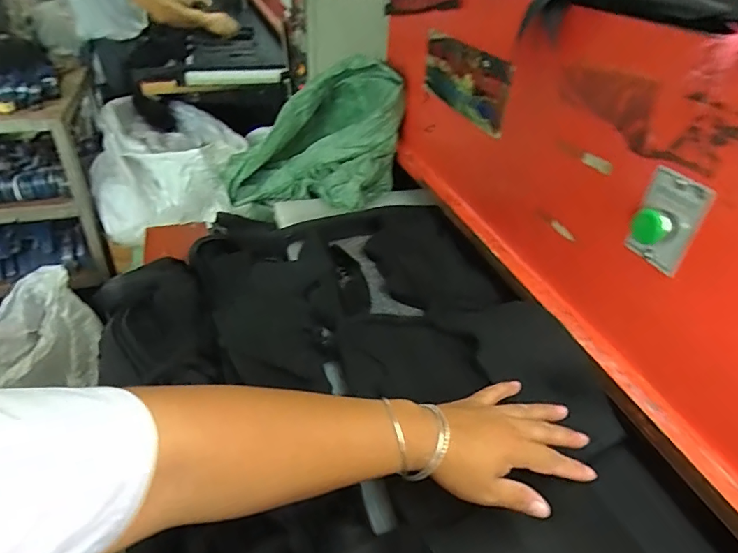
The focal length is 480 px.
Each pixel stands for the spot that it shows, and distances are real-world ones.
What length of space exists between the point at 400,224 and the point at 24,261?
57.38 inches

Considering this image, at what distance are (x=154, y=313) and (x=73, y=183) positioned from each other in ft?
3.58

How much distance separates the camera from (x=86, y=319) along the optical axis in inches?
55.99

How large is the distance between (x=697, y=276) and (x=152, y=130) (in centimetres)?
178.8

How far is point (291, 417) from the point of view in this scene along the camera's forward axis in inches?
13.85

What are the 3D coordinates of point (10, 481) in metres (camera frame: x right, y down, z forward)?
(-0.160, 0.091, 0.216)

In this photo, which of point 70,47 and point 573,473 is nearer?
point 573,473

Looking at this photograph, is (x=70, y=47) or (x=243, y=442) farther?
(x=70, y=47)

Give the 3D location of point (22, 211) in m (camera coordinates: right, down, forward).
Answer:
(-1.015, -0.190, 1.418)

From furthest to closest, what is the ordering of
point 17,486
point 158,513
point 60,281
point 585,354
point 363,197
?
point 60,281, point 363,197, point 585,354, point 158,513, point 17,486

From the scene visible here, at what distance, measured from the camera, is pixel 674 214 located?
0.46 meters

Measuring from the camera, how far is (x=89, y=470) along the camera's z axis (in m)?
0.24

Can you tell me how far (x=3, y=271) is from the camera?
1.56 m

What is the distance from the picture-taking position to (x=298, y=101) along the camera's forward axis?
1.04 m

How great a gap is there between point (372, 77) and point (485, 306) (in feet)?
1.90

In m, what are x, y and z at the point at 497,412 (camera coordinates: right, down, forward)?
(0.116, 0.122, 0.435)

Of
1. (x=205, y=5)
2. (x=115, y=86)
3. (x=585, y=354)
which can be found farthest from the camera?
(x=205, y=5)

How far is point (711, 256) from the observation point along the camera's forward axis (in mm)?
428

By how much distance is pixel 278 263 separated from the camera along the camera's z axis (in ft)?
2.54

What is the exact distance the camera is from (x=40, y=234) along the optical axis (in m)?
1.62

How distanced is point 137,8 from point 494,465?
1.81 m

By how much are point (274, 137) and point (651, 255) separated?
80.5 centimetres

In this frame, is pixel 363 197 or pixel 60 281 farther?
pixel 60 281
